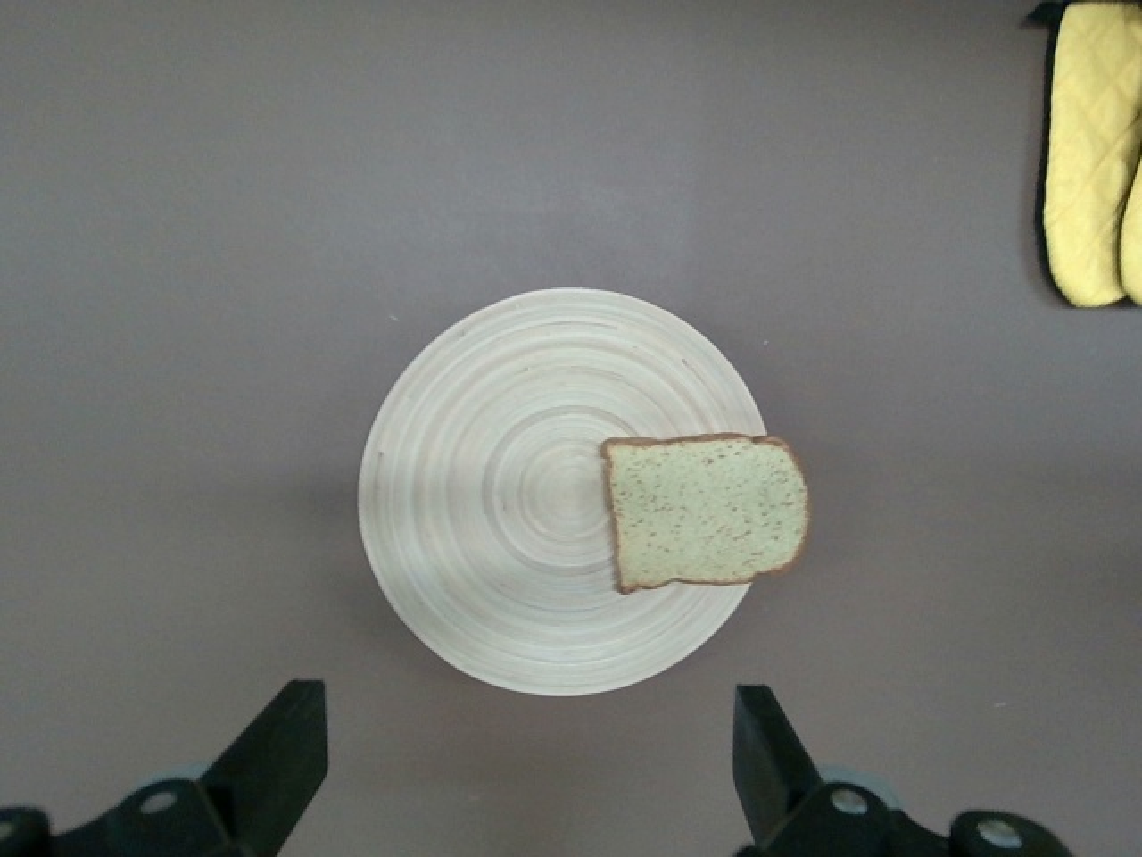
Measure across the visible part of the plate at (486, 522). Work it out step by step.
Actual size ≈ 29.6 cm
Opposite edges: (535, 693), (581, 289)
Size in the image = √((581 - 535)² + (693 - 289)²) = 407 px
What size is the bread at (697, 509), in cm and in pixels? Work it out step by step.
Actual size ≈ 14.0 cm
Opposite edges: (610, 516), (808, 501)
Size in the image = √((808 - 610)² + (516 - 501)²) = 199 px
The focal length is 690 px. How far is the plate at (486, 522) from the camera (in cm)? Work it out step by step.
Depth = focal length × actual size / size in the image = 690 × 29.6 / 407 = 50.2 cm
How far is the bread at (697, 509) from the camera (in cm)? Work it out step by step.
Depth = focal length × actual size / size in the image = 690 × 14.0 / 199 = 48.5 cm
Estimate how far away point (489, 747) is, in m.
0.556
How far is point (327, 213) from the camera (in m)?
0.486
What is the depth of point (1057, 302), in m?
0.549
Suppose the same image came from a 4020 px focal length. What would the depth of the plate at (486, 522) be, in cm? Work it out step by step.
Depth = focal length × actual size / size in the image = 4020 × 29.6 / 407 = 292.4 cm
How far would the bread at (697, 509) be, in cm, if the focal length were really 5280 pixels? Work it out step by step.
Depth = focal length × actual size / size in the image = 5280 × 14.0 / 199 = 371.5 cm
